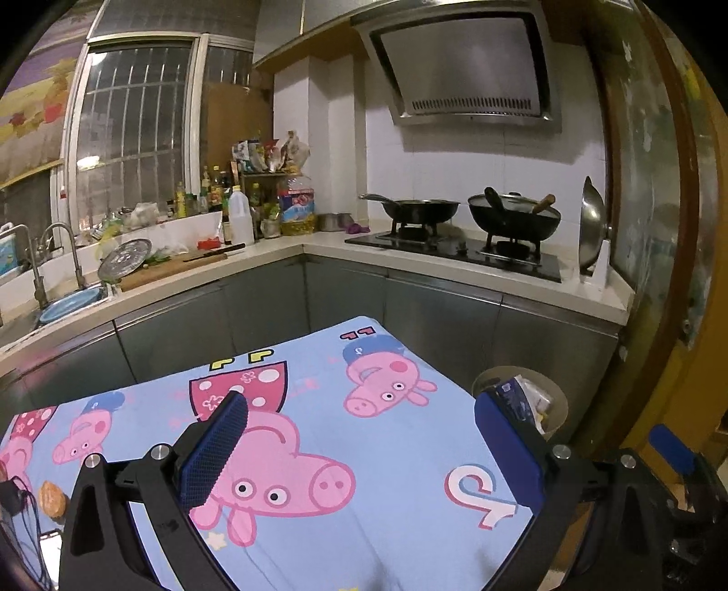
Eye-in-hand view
the kitchen counter @ [455, 273] depth from viewpoint (inches):
29
range to point [277, 463] (inches):
13
measured depth of point [438, 263] (inches):
30
point [385, 121] camera depth (inches):
47
closest between point [211, 151] and point [401, 408]:
point [401, 408]
closest to lens, point [214, 442] or point [198, 301]:
point [214, 442]
point [277, 463] to point [401, 408] straight line (inches):
8
